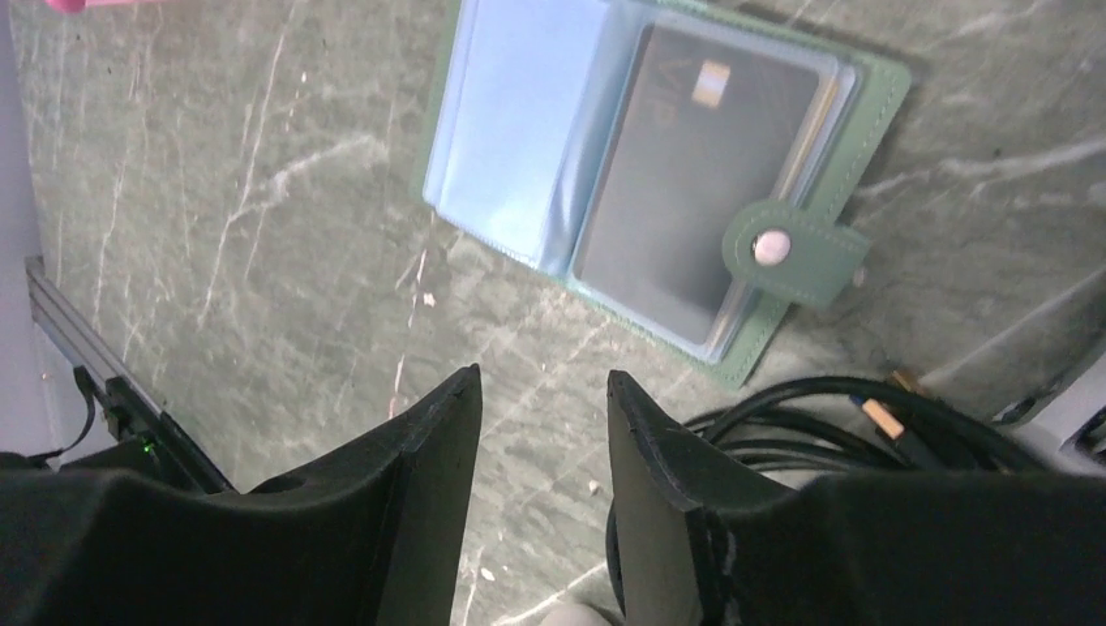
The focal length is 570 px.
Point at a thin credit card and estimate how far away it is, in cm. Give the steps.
Pixel: (724, 111)
Edge pixels: (658, 332), (743, 47)
Span in the image = √((743 − 658)² + (332 − 47)²) = 297 px
Actual span ≈ 8.8 cm
Depth = focal length × actual span ÷ span in the image = 570 × 8.8 ÷ 297 = 16.9 cm
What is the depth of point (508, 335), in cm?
24.0
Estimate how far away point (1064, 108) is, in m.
0.129
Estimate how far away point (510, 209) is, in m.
0.210
